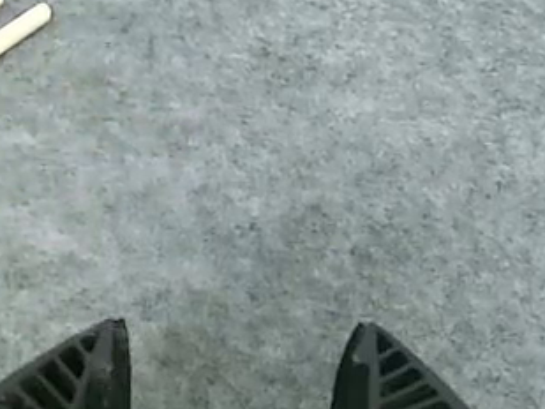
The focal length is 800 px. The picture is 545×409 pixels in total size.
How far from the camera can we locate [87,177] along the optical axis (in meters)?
0.188

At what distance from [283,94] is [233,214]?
39 mm

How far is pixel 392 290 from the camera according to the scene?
0.639 feet

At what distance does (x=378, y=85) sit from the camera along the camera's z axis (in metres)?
0.223

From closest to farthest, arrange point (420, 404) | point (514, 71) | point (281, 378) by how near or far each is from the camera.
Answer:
point (420, 404), point (281, 378), point (514, 71)

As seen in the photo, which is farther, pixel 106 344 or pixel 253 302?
pixel 253 302

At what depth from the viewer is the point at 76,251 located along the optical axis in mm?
179

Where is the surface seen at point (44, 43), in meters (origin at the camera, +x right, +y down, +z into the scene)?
(-0.059, -0.042, 0.203)

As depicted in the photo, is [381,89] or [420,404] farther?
[381,89]

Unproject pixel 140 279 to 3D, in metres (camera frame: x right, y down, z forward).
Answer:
(-0.030, 0.017, 0.180)

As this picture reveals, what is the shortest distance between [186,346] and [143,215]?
0.033 metres

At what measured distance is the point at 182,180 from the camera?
0.637 ft

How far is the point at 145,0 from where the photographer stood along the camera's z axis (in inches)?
8.54

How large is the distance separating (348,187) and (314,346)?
0.043 m

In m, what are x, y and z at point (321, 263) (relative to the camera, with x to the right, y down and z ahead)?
(0.012, 0.014, 0.193)

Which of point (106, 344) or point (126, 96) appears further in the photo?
point (126, 96)

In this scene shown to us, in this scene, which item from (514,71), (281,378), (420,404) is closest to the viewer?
(420,404)

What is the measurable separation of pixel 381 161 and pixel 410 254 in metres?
0.026

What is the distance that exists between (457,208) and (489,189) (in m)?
0.011

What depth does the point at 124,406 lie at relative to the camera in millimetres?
125

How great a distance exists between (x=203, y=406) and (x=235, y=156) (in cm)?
6.3

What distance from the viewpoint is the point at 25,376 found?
110mm

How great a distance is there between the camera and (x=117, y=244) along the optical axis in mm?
182
